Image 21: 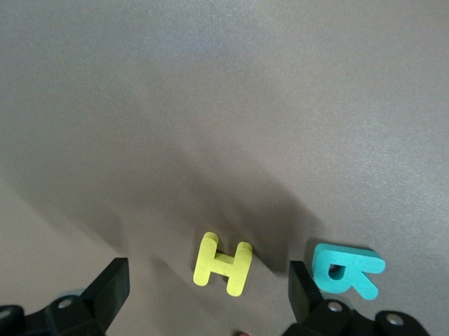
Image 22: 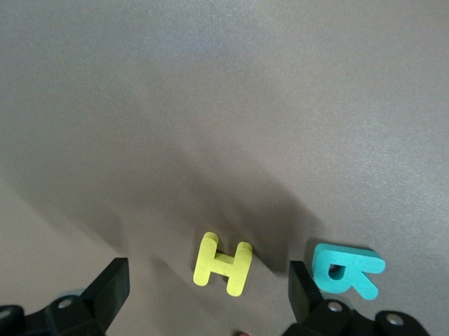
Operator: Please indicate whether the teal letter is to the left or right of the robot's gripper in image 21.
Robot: right
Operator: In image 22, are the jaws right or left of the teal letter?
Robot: left
